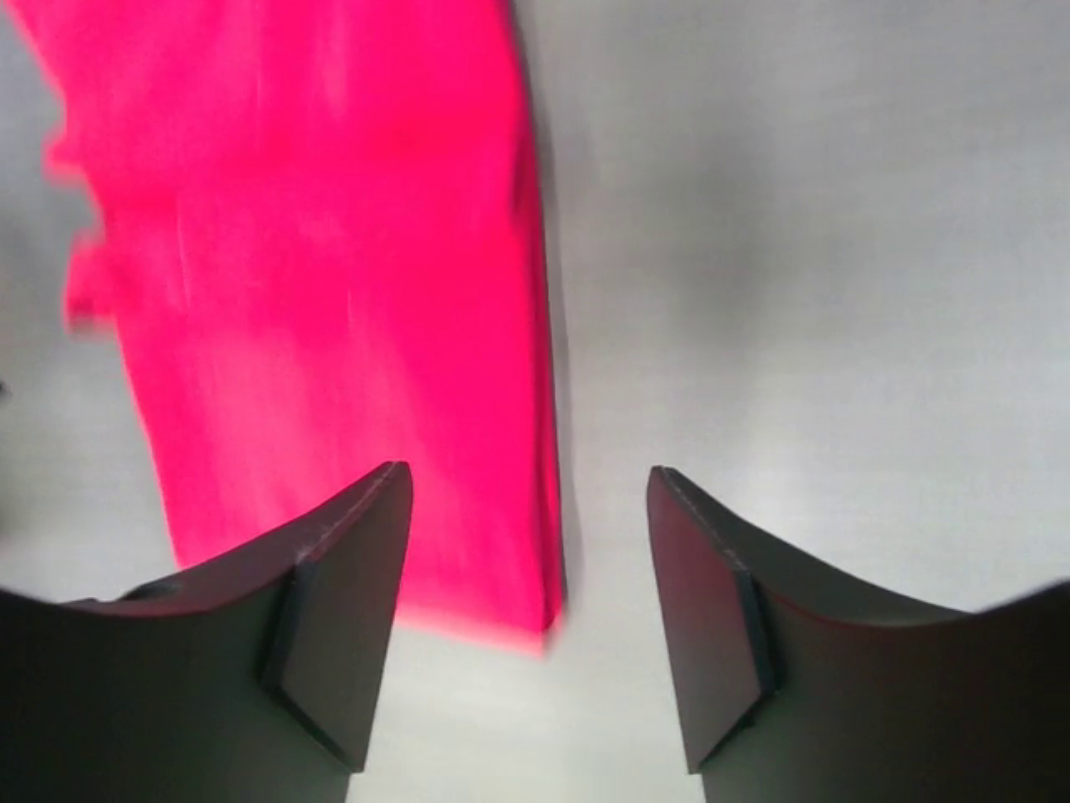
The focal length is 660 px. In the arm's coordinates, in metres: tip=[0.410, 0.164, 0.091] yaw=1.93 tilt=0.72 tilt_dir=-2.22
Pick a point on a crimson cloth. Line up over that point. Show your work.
Crimson cloth: pixel (313, 275)
Where the gripper would land: (625, 399)
Offset right in the picture: about -0.114 m
Offset up in the picture: about 0.036 m
Picture right, in the arm's axes = (cos(yaw), sin(yaw)) = (cos(1.93), sin(1.93)) = (-0.352, 0.936)
Picture up, in the arm's axes = (-sin(yaw), cos(yaw)) = (-0.936, -0.352)
Move = offset right * picture right + offset up * picture up = -0.114 * (-0.352, 0.936) + 0.036 * (-0.936, -0.352) = (0.006, -0.119) m
New position = tip + move = (0.410, 0.164) + (0.006, -0.119) = (0.416, 0.045) m
Length of the move = sqrt(0.006^2 + (-0.119)^2) = 0.119 m
Lined up already (within 0.02 m)? 0.119 >= 0.02, so no
